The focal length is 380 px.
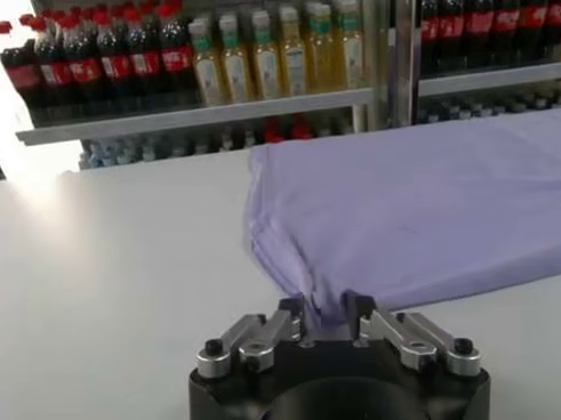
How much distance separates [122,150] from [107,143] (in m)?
0.102

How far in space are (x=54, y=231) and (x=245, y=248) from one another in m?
0.193

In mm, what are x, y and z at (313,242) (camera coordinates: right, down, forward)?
(27, 26, 298)

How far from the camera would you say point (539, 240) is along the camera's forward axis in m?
0.264

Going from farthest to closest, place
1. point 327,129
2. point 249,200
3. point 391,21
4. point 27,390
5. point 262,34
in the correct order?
1. point 327,129
2. point 262,34
3. point 391,21
4. point 249,200
5. point 27,390

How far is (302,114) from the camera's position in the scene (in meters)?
1.193

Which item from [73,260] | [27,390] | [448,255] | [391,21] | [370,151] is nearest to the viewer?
[27,390]

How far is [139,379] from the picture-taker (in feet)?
0.699

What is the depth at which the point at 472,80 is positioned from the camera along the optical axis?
0.951 metres

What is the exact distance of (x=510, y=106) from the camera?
3.780 feet

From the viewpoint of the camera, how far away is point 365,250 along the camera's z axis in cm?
28.1

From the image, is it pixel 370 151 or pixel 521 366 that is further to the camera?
pixel 370 151

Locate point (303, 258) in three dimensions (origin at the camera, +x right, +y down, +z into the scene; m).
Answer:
(0.017, 0.036, 0.280)

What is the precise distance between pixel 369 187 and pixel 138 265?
215 mm

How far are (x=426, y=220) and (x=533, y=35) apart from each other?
3.077 ft

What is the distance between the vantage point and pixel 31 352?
241mm

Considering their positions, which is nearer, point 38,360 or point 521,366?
point 521,366

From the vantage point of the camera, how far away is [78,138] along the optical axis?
0.982 m

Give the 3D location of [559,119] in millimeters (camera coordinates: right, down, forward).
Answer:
(343, -112, 442)

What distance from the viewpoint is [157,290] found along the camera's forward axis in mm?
275

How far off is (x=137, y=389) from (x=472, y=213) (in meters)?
0.273

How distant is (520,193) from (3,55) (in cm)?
107.1

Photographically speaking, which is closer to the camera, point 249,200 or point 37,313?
point 37,313
